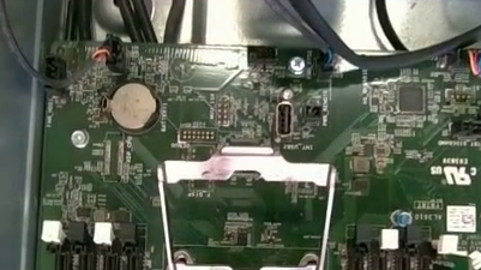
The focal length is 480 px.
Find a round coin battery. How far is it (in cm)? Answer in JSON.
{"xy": [132, 105], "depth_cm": 20.4}
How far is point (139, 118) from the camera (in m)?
0.20
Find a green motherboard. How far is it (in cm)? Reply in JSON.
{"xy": [442, 124], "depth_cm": 21.2}
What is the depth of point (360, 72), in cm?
21.4
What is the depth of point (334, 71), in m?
0.21
